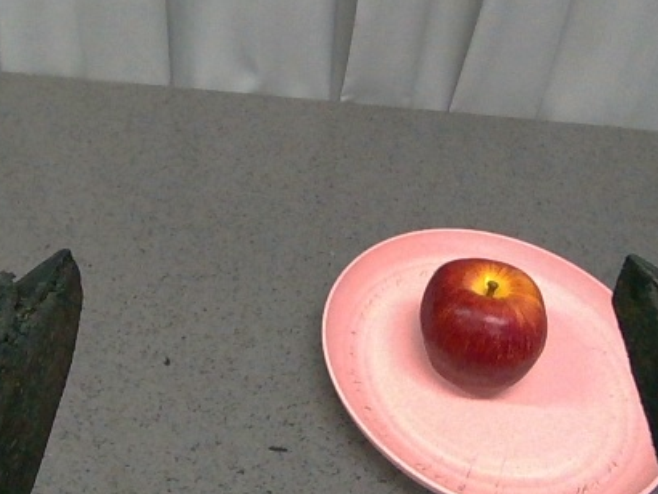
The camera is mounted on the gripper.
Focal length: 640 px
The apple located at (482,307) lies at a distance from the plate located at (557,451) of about 9.7 cm.
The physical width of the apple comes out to 7.4 cm.
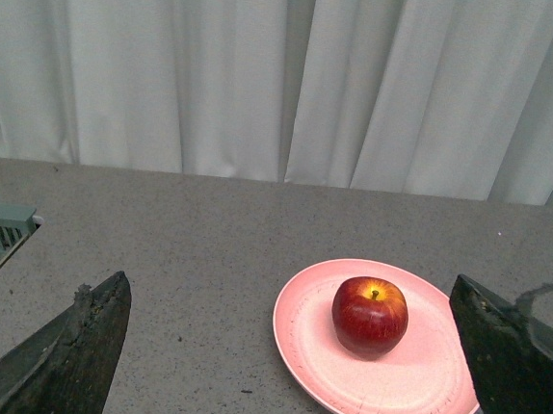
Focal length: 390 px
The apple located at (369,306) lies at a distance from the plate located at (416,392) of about 9.7 cm.
